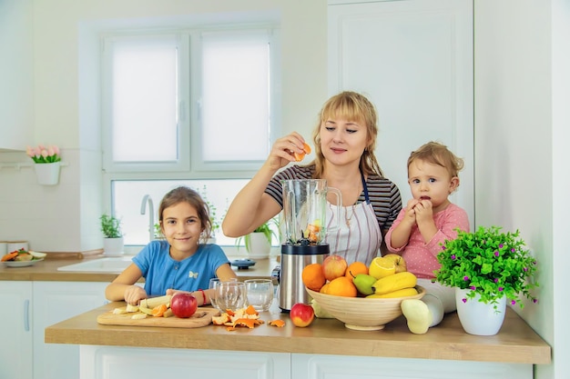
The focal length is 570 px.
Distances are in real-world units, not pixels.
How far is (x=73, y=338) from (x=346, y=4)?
1.81m

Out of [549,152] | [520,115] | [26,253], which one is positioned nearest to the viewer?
[549,152]

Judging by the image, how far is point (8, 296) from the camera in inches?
112

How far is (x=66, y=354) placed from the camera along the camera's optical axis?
9.27 ft

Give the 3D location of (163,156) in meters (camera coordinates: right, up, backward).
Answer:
(-0.76, 0.20, -3.53)

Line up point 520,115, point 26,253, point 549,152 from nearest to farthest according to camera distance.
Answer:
1. point 549,152
2. point 520,115
3. point 26,253

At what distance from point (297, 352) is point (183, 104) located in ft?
8.20

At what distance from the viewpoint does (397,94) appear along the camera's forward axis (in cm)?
244

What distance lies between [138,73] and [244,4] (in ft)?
2.78

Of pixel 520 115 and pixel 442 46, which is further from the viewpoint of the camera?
pixel 442 46

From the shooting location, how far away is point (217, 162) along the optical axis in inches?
136

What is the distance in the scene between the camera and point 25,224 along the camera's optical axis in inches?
133

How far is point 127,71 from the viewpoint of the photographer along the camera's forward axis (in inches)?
141

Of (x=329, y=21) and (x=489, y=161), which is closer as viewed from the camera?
(x=489, y=161)

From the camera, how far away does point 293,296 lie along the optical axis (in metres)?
1.46

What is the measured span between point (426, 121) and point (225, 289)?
1.34 meters

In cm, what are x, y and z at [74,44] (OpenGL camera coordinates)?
(-125, 86, -336)

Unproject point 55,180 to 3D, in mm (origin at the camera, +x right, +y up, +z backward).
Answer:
(-1348, 53, -3330)

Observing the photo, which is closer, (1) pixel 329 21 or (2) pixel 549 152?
(2) pixel 549 152

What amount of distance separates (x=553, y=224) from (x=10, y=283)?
258 centimetres

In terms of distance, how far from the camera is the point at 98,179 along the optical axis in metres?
3.57

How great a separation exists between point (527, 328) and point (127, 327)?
3.11 feet

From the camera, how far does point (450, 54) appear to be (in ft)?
7.87
